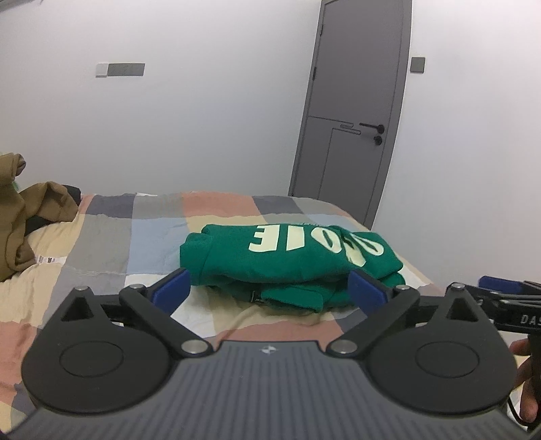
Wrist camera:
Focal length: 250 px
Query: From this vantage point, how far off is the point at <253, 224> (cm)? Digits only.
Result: 86.4
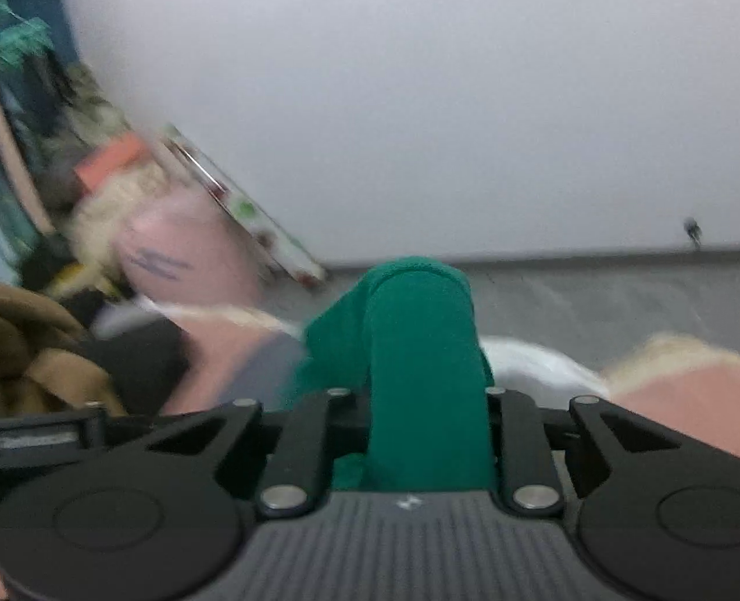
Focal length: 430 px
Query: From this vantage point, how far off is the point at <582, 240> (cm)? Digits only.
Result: 119.9
